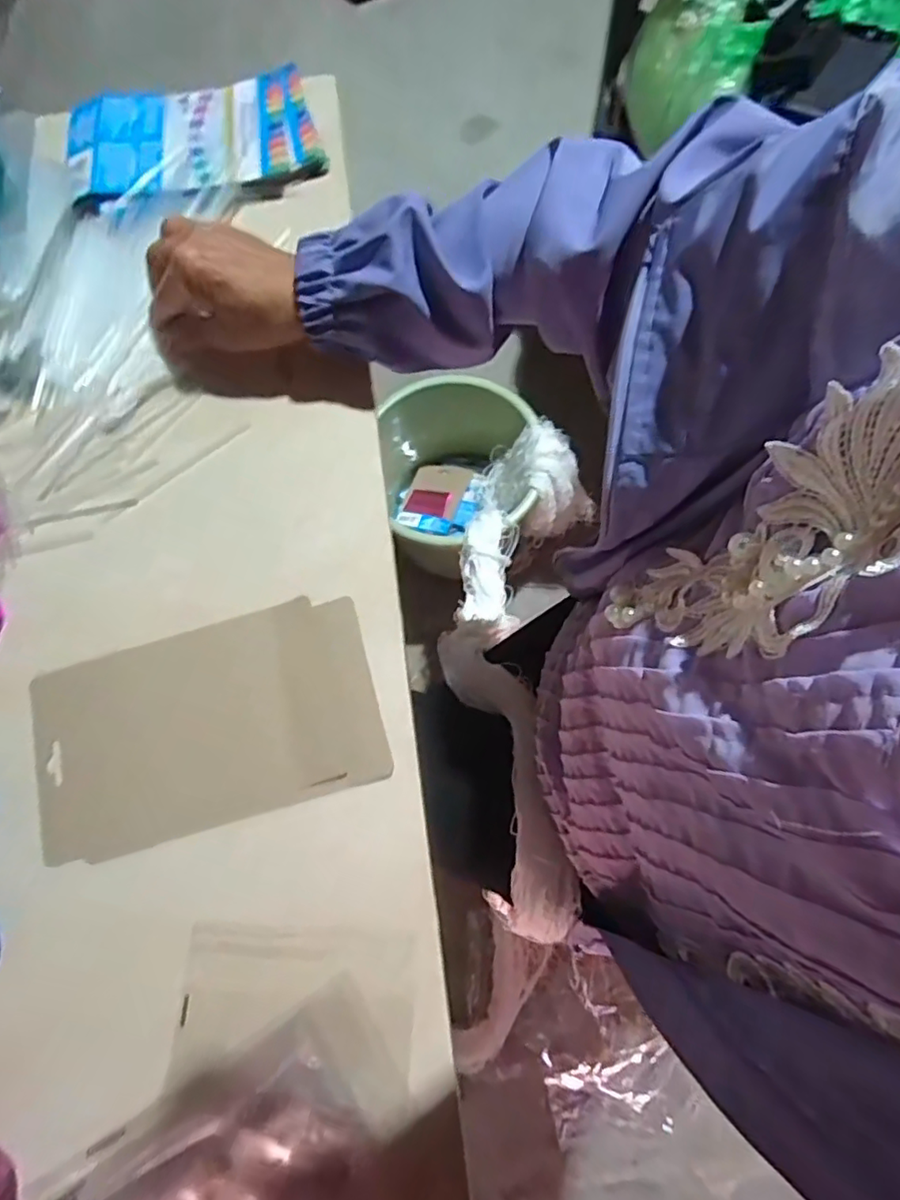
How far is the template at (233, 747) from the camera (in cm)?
36.6
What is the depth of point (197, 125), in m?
0.498
